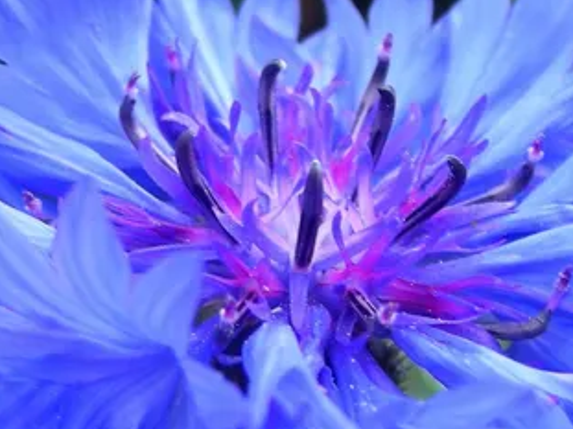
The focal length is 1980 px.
- In this picture, how far from the camera is the dark stamen located at 269,109? (Unit: metres) Reply in plain English.
- Its depth is about 0.099 m.
- Find out if the flower disc florets is farther than 0.19 m from the camera
Return a boolean.
- False
- Depth of point 338,159 from the viewer? (Unit: metres) Reply in plain English.
- Roughly 0.100 m.
- How far is point 13,271 from me, looking through this camera? (Unit: metres) Reply in plain English.
- 0.080 m.
